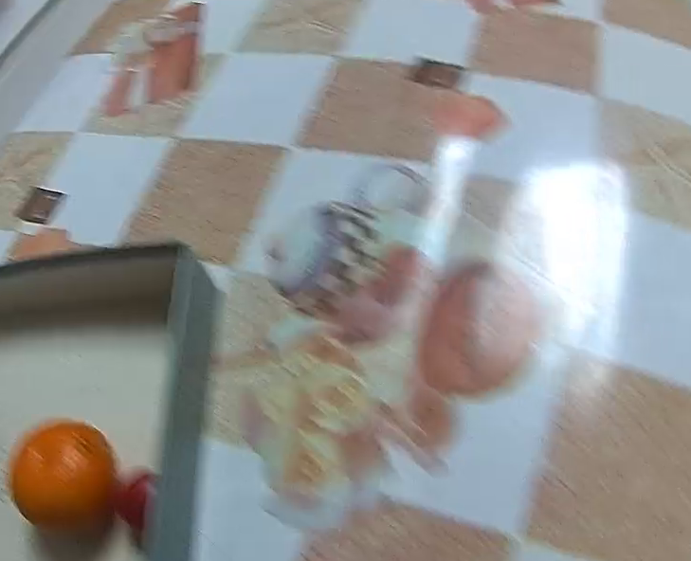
Q: Compare the depth of the spot at (533, 99) and the spot at (196, 556); which is closer to the camera? Answer in a sentence.
A: The closer one is the spot at (196, 556).
Q: Depth ordering question: the spot at (507, 48) in front of the spot at (502, 452) relative to the camera?
A: no
Q: What's the distance to the spot at (500, 484) from the camera position? [cm] Tell me briefly.
A: Maybe 16.9 cm.
Q: Along the viewing direction, how far away is the spot at (315, 530)? [cm] Tell me briefly.
A: 17.1 cm.
Q: Roughly how far is the spot at (500, 484) from the spot at (196, 556) in the actual scene? [cm] Tell me briefly.
A: Approximately 10.3 cm.
Q: Give me the range from the camera to the spot at (185, 168). [cm] Answer in a sentence.
A: Its depth is about 26.3 cm.
